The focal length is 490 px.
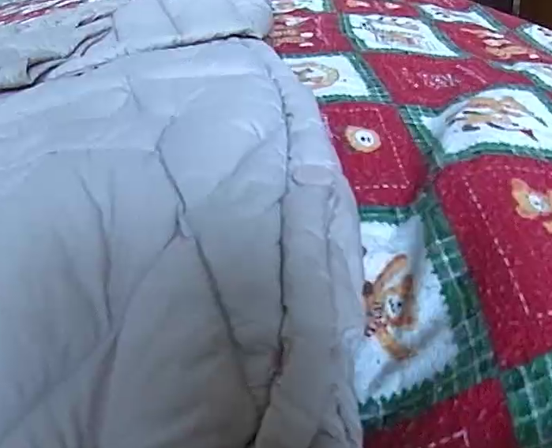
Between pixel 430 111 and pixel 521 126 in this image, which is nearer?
pixel 521 126

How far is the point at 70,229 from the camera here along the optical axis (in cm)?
14.7

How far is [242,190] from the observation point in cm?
15.7

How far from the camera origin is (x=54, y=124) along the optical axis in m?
0.22

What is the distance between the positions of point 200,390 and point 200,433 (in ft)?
0.03

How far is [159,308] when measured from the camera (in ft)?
0.40

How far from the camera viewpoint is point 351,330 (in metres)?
0.12

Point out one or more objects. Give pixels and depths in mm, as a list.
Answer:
- coat (41, 256): 139 mm

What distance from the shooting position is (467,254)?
0.480 ft

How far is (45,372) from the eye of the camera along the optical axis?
0.11m

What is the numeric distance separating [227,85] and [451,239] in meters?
0.13

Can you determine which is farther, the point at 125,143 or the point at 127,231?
the point at 125,143

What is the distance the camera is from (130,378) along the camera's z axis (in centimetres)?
10.7

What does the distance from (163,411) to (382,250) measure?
105mm

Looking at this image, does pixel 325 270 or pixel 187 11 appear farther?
pixel 187 11

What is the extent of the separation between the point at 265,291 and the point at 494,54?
0.34 m

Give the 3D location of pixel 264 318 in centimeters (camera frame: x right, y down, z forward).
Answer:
(-0.3, 2.3, 11.9)

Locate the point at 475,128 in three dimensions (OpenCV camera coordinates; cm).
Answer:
(8.8, -4.7, 20.3)
